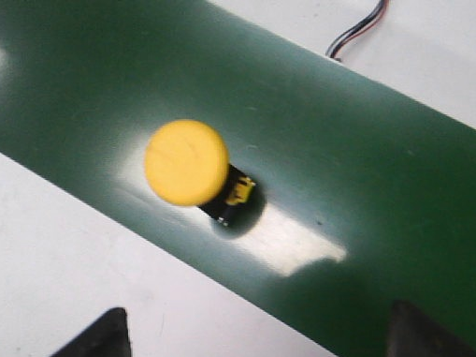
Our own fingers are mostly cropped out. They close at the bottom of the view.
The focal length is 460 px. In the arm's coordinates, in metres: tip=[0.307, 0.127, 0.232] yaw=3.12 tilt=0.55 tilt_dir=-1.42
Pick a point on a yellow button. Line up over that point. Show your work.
Yellow button: pixel (186, 164)
Spot straight below the gripper: (295, 316)
Error right in the image ≈ -0.035 m
Error up in the image ≈ 0.062 m
Image right, in the arm's axes = (cos(yaw), sin(yaw)) = (cos(3.12), sin(3.12)) = (-1.000, 0.022)
Image up, in the arm's axes = (-sin(yaw), cos(yaw)) = (-0.022, -1.000)
Move = error right × image right + error up × image up = -0.035 × (-1.000, 0.022) + 0.062 × (-0.022, -1.000) = (0.034, -0.063) m
New position = tip + move = (0.307, 0.127) + (0.034, -0.063) = (0.341, 0.064) m
Length of the move = √(0.034² + (-0.063)²) = 0.072 m
Lined up before moving (within 0.02 m)? 0.072 ≥ 0.02, so no
